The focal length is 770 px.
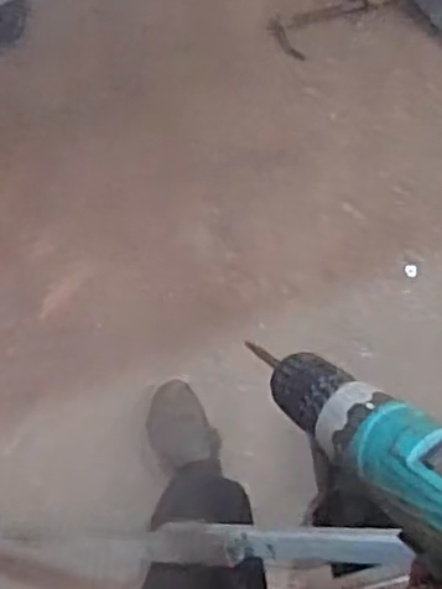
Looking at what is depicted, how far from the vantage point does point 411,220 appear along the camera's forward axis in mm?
1366

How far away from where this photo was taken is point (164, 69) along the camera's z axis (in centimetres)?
133.9

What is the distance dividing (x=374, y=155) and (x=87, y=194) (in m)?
0.52

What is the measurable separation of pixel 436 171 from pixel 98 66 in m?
0.62

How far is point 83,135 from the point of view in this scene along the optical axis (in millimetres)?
1370

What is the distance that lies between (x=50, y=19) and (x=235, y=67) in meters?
0.33

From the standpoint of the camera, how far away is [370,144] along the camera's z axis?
136.2 centimetres

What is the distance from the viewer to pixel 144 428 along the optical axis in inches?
55.33

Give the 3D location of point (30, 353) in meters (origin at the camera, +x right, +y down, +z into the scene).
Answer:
(-0.352, 0.108, 1.404)

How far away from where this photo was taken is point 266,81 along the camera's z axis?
4.403ft

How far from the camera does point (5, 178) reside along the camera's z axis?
1.37m

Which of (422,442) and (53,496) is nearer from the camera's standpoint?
(422,442)

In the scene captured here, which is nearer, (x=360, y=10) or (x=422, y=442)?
(x=422, y=442)

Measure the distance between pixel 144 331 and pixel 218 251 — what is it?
20.0 cm

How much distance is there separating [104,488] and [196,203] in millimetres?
545

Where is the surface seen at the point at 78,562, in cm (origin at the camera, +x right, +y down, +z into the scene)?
(-25.8, 48.4, 138.8)

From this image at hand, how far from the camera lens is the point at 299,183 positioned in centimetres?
136.1

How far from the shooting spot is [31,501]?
1.39 m

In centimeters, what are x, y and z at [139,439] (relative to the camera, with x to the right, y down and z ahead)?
(-15.1, 26.6, 140.9)

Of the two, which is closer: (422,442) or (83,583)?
(422,442)

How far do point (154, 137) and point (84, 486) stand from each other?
647mm
